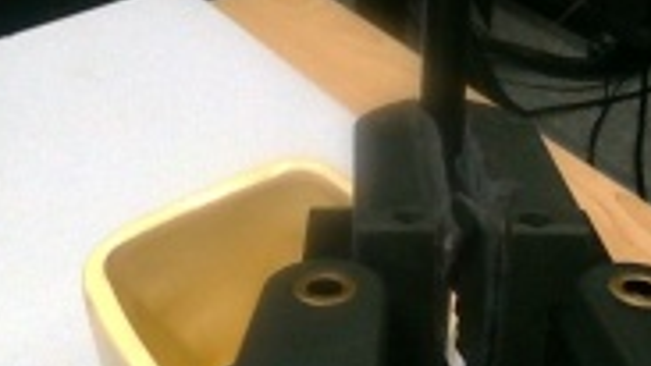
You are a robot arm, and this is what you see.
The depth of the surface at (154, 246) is 22.5 centimetres.
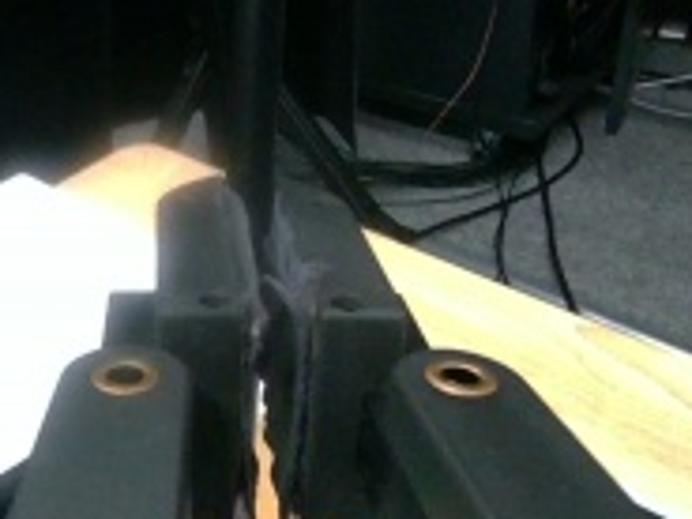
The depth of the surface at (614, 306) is 138.2 centimetres.
